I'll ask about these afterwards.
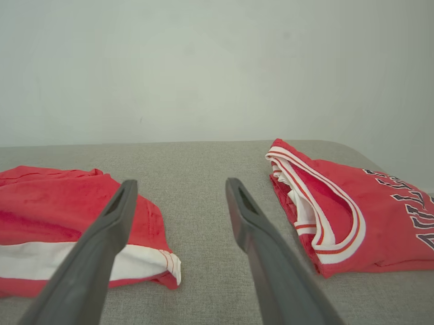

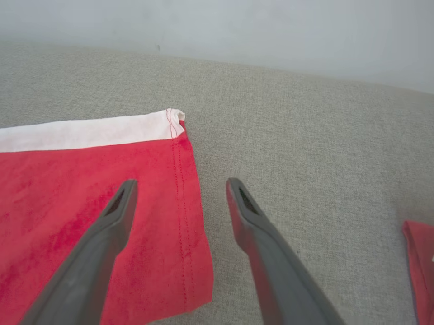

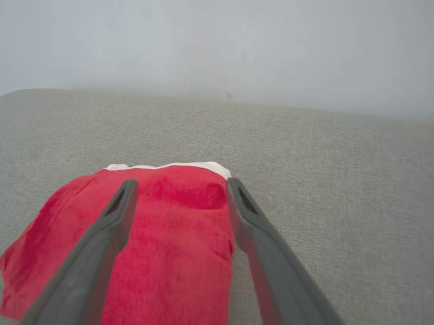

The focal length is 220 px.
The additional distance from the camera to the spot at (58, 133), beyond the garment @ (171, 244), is 16 cm.
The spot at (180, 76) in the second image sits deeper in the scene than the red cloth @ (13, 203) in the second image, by 12 cm.
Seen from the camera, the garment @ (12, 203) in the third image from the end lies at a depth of 19 cm.
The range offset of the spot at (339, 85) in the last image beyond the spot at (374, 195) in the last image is 24 cm.
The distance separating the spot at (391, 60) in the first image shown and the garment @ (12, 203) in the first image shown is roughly 84 cm.
